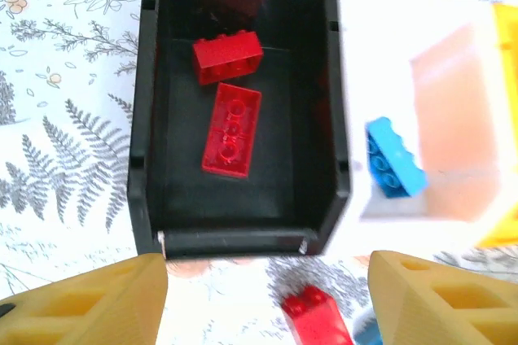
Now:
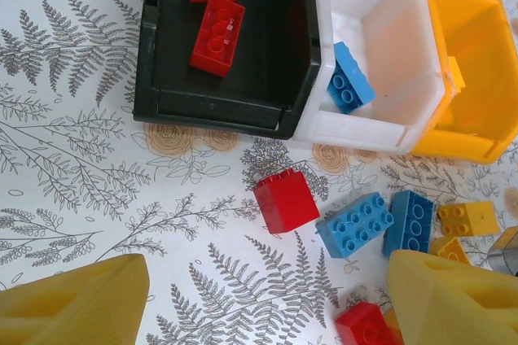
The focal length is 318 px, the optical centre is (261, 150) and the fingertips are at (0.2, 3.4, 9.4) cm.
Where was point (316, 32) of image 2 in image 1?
[344, 152]
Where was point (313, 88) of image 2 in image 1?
[343, 216]
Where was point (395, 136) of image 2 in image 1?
[451, 232]
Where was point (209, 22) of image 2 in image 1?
[220, 119]
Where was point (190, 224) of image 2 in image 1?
out of view
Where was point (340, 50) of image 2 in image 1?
[382, 126]
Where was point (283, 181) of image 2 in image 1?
[308, 315]
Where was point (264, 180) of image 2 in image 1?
[291, 300]
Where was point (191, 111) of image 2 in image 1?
[203, 248]
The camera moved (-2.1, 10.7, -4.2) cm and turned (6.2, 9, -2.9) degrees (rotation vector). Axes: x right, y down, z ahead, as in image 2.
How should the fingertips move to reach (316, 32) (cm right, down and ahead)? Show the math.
Match in image 1: (344, 152)
Lens distortion: small
With the camera's turn undone = (344, 152) rotated by (-6.2, -9, 2.9) degrees = (292, 189)
Parallax in y = 189 - 32 = 157 px
Pixels from centre = 189 - 150 = 39 px
Depth = (focal length × move down - pixels from centre × move ahead) / parallax = (318 × 10.7 - 39 × (-4.2)) / 157 = (3402.6 - (-163.8)) / 157 = 3566.4 / 157 = 22.7 cm
Right of the camera = (x - centre x) × depth / focal length = (316 - 261) × 22.7 / 318 = 3.9 cm
Down from the camera = (y - centre y) × depth / focal length = (32 - 150) × 22.7 / 318 = -8.4 cm
Offset = (right, down, depth) - fingertips = (3.9, -8.4, 22.7) - (0.2, 3.4, 9.4) = (3.7, -11.8, 13.3) cm
Between the fingers? no
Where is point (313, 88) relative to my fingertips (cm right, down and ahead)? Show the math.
Match in image 1: (343, 216)
Lens distortion: small
With the camera's turn undone = (343, 216) rotated by (-6.2, -9, 2.9) degrees = (289, 253)
Parallax in y = 253 - 88 = 165 px
Pixels from centre = 253 - 150 = 103 px
Depth = (focal length × move down - pixels from centre × move ahead) / parallax = (318 × 10.7 - 103 × (-4.2)) / 165 = (3402.6 - (-432.6)) / 165 = 3835.2 / 165 = 23.2 cm
Right of the camera = (x - centre x) × depth / focal length = (313 - 261) × 23.2 / 318 = 3.8 cm
Down from the camera = (y - centre y) × depth / focal length = (88 - 150) × 23.2 / 318 = -4.5 cm
Offset = (right, down, depth) - fingertips = (3.8, -4.5, 23.2) - (0.2, 3.4, 9.4) = (3.6, -7.9, 13.8) cm
Between the fingers? no
